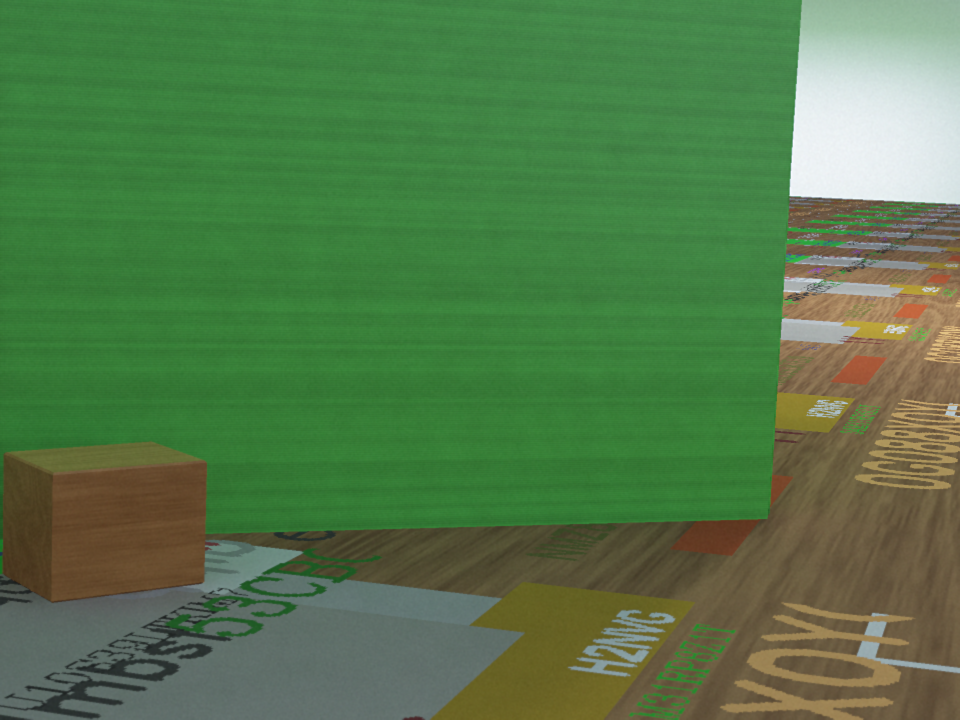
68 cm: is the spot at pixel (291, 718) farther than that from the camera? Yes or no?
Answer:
no
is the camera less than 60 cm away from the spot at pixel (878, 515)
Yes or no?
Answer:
yes
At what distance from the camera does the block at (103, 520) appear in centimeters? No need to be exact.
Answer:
roughly 39 cm
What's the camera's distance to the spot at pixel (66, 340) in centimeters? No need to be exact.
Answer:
roughly 44 cm
